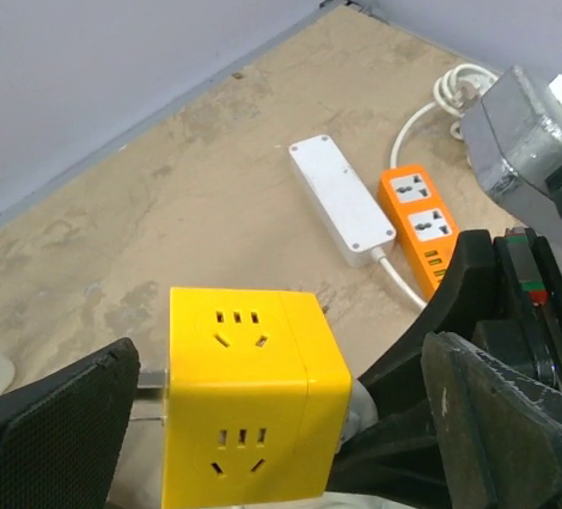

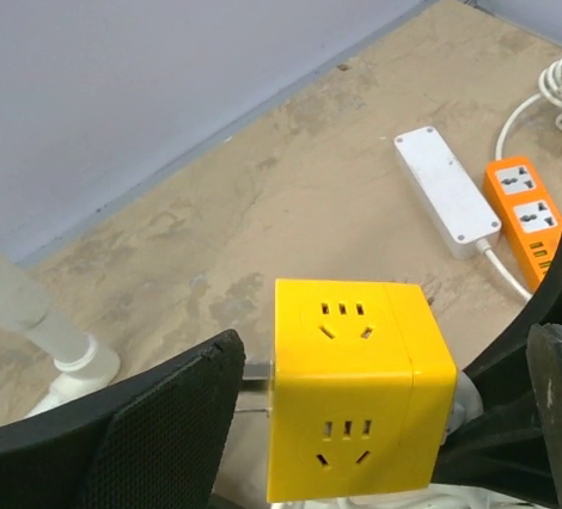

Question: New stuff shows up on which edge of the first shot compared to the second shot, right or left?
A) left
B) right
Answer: B)

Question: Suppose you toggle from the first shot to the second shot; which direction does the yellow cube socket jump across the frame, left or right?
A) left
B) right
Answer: B)

